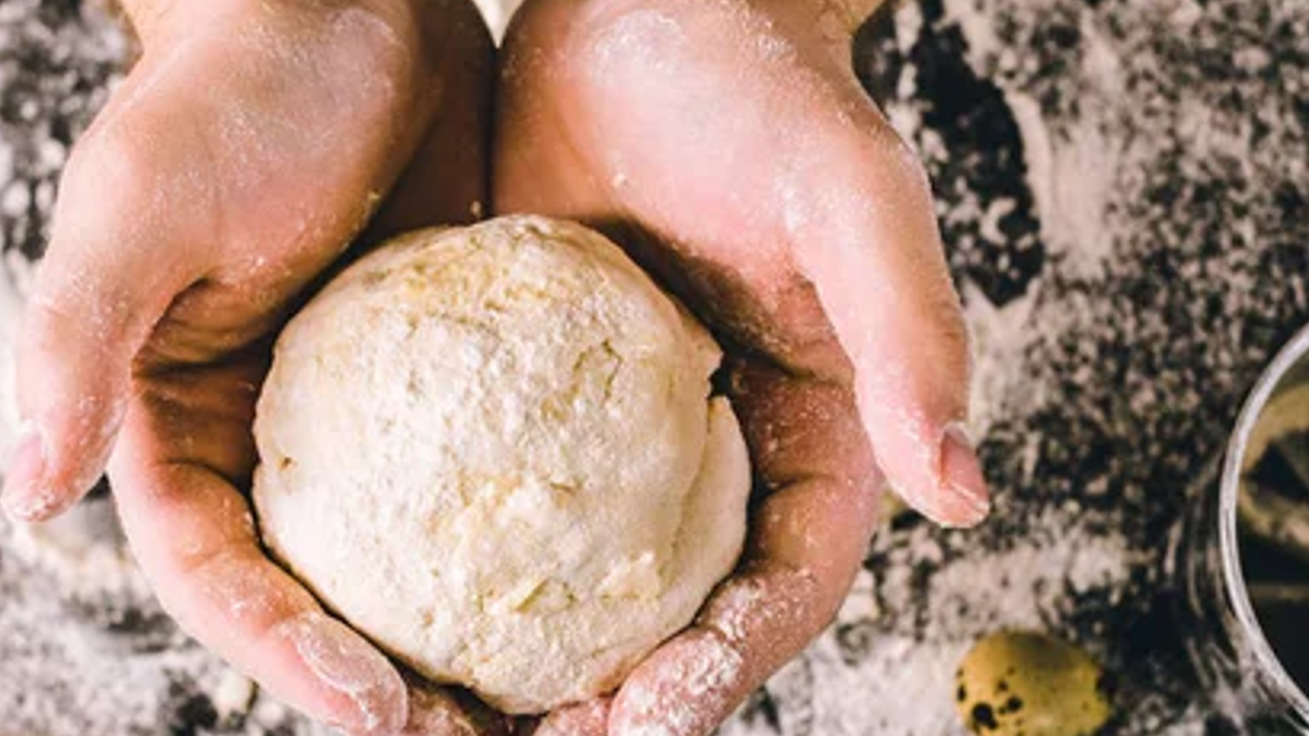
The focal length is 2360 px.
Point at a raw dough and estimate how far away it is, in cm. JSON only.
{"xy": [500, 462], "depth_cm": 42.1}
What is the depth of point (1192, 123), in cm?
57.3
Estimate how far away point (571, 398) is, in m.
0.425
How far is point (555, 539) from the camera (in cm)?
42.3
